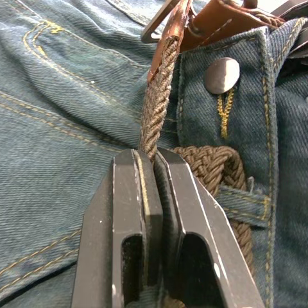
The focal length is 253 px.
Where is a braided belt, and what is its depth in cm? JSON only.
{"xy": [157, 96], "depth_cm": 9.2}
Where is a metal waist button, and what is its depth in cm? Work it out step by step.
Position in the image: (222, 75)
Edges: (204, 76), (238, 76)
Size in pixels = 238 - 204 = 34 px
True size ≈ 1.6 cm
Distance from the camera = focal length × true size / size in pixels = 253 × 1.6 / 34 = 11.9 cm
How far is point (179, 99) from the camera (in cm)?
13.2
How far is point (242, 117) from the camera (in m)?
0.11
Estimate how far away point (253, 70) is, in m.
0.11
